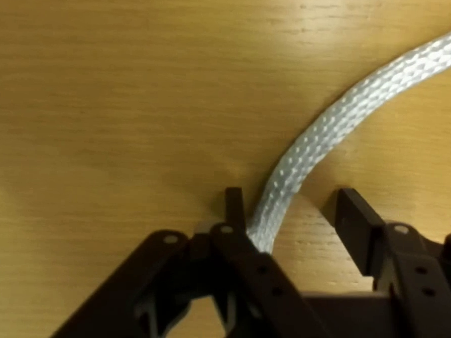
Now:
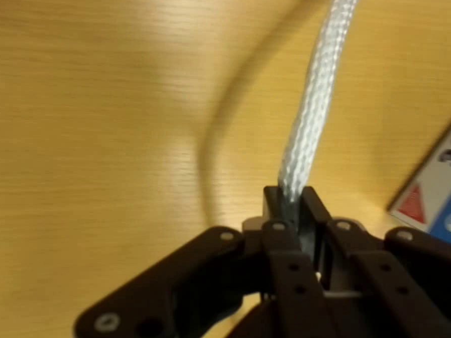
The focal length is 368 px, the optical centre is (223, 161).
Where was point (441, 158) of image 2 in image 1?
out of view
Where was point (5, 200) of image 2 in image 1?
[293, 253]
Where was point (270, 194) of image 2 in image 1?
on the gripper
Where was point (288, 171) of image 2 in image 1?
moved
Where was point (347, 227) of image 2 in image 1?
on the gripper
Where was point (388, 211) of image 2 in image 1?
out of view
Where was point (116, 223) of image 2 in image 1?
hidden
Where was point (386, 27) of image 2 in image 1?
out of view
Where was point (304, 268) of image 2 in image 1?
on the gripper
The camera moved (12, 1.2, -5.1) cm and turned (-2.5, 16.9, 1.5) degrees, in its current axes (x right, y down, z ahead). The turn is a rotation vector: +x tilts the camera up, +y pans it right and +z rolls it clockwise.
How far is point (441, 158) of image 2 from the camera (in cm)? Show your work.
Match in image 1: out of view, so can't triangulate
Depth by eye ~ 30.0 cm
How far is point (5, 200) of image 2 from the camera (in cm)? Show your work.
Match in image 1: (293, 253)
Lens distortion: small
Corrected for the turn = (293, 253) rotated by (2.5, -16.9, -1.5) degrees = (185, 235)
Shift in x = 185 - 5 = 180 px
Pixels from centre = 185 - 223 = -38 px
Depth = (focal length * move right - pixels from centre * move ahead) / shift = (368 * 12 - (-38) * (-5.1)) / 180 = (4416 - 193.8) / 180 = 4222.2 / 180 = 23.5 cm
